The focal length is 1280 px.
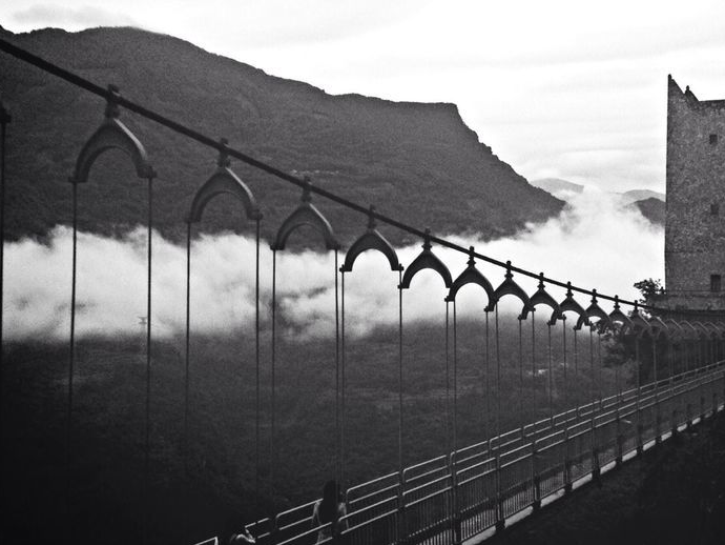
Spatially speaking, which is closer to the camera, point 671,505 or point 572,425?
point 572,425

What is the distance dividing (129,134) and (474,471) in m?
14.1

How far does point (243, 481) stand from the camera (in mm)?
76406

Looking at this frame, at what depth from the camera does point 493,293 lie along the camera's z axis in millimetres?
17620

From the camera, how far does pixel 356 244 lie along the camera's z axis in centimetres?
1218

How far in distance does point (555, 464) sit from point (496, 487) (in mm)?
6101

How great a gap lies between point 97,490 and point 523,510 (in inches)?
2530

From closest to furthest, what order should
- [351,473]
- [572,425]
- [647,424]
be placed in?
1. [572,425]
2. [647,424]
3. [351,473]

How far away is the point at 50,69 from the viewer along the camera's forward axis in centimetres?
856

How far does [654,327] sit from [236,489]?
49.6 meters

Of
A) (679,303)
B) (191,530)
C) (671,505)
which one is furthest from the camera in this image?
(191,530)

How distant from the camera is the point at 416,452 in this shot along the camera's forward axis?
79848 millimetres

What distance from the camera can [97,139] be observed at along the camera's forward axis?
826 centimetres

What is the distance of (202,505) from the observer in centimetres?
7268

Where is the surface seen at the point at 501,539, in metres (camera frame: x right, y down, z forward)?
(1.80, 3.44, 16.63)

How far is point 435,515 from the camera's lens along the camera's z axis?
15597mm

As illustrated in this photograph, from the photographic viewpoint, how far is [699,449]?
4241 cm

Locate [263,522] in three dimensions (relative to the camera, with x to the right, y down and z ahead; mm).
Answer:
(-1059, 2660, 13726)

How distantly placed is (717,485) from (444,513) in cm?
2817

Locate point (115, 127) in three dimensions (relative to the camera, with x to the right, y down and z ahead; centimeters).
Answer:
(-158, -92, 814)

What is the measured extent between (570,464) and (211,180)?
12.2m

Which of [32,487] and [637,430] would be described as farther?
[32,487]

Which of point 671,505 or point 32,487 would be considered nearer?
point 671,505
